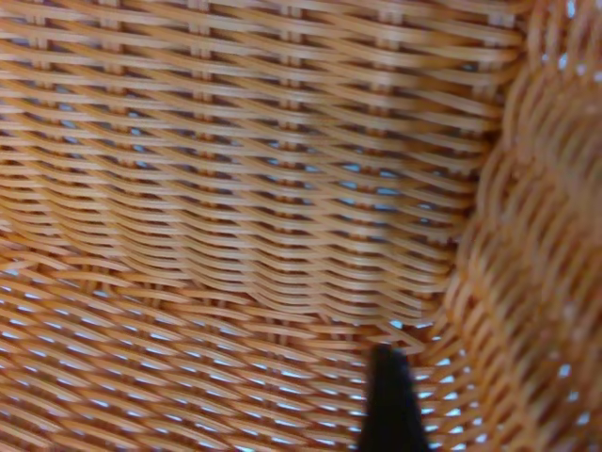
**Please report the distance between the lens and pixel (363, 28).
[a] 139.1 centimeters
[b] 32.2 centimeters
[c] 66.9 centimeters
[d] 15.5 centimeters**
d

